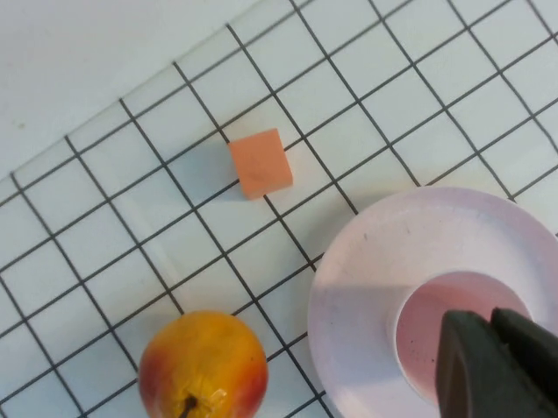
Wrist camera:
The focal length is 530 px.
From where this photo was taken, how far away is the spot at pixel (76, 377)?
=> Roughly 388 mm from the viewpoint.
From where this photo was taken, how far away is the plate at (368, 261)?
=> Roughly 386 mm from the viewpoint.
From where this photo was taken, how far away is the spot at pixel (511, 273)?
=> Roughly 381 mm from the viewpoint.
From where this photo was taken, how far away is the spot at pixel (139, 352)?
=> Roughly 389 mm from the viewpoint.
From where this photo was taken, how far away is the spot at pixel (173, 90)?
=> Roughly 411 mm from the viewpoint.
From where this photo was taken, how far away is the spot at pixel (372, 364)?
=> Roughly 377 mm from the viewpoint.
